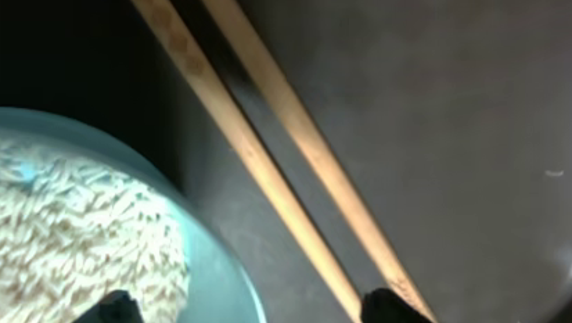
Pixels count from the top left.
[request] What is the distance between the camera and the point at (568, 31)? (in centimeters)
[reply] 15.5 cm
[request] Quick check: how far is the point at (539, 226) from the point at (291, 160)? (in centimeters)
[reply] 11.5 cm
[request] If I'm looking through this camera, how far away is the point at (291, 160)? (in centimeters)
[reply] 14.0 cm
[request] Which of these is closer to the viewer: the point at (213, 230) or the point at (536, 50)?
[reply] The point at (213, 230)
[request] So which is further, the point at (539, 226) or the point at (2, 172)?
[reply] The point at (539, 226)
[request] Depth to the point at (136, 108), please. (in centimeters)
[reply] 11.7 cm
